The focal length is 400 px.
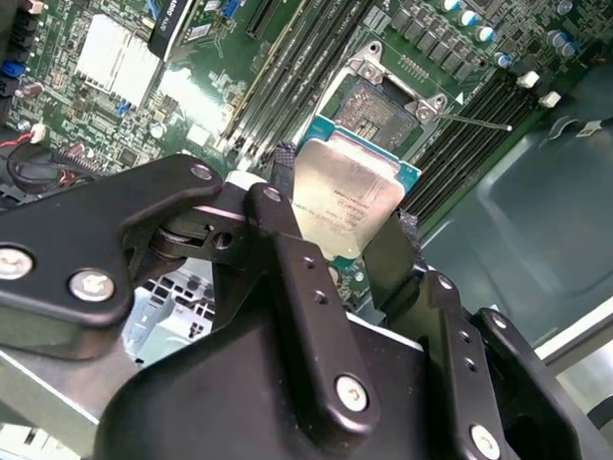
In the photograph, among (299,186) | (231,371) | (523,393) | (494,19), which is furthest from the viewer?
(494,19)

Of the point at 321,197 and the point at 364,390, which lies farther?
the point at 321,197

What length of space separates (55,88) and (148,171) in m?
0.237

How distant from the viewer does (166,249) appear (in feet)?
0.324

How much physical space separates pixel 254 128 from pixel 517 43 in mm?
175

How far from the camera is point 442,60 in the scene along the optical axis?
249mm

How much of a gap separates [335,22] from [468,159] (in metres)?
0.130

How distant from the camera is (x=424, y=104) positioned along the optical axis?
0.262 meters

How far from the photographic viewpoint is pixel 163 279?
35.6 cm

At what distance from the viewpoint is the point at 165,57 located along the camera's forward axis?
195 millimetres

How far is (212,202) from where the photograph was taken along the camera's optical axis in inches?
4.12

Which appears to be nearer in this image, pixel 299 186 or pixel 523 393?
pixel 523 393

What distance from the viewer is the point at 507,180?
27.1cm

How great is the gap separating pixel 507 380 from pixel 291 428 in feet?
0.217

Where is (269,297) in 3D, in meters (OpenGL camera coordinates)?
(-0.008, -0.014, -0.085)

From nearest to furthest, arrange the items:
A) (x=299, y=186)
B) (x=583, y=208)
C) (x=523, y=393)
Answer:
(x=523, y=393) < (x=299, y=186) < (x=583, y=208)

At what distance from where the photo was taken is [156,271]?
9.6 centimetres

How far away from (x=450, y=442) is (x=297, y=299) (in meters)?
0.035

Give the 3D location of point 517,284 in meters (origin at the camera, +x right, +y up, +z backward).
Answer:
(0.114, -0.029, -0.213)

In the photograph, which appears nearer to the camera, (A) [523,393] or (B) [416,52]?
(A) [523,393]

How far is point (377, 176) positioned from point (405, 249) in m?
0.027

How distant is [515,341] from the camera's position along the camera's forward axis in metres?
0.105

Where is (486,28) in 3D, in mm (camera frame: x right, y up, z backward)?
(106, 119, -233)
